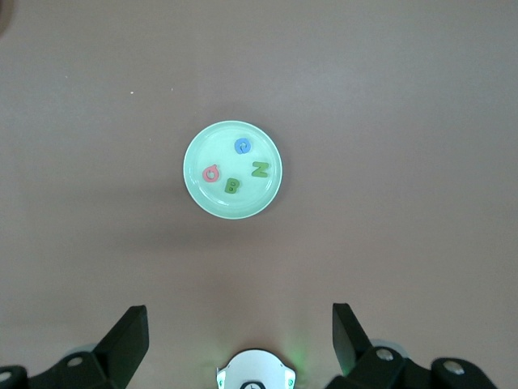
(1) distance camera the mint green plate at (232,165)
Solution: 64.7 centimeters
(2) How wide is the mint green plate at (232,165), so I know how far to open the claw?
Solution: 19.8 centimeters
